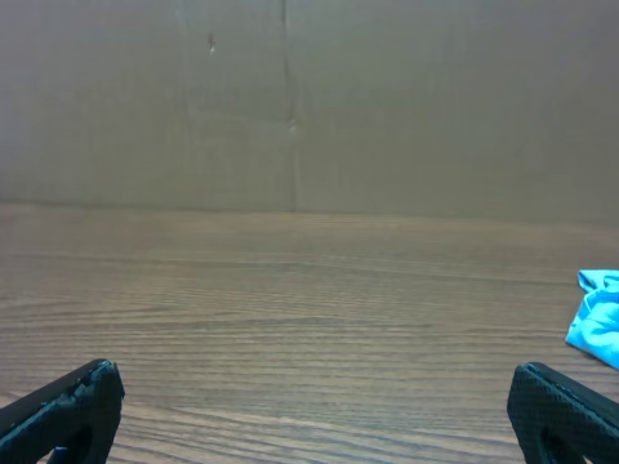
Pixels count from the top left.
how far away is the surface at (240,339) from the camera in this shot
Report lengths in cm.
38.7
Tell me how far it is between the surface at (463,248) and the surface at (75,241). Report lengths in cm.
52.6
Taking depth into account, what's the distance between the surface at (596,388) and the surface at (92,214), in cm?
68.3
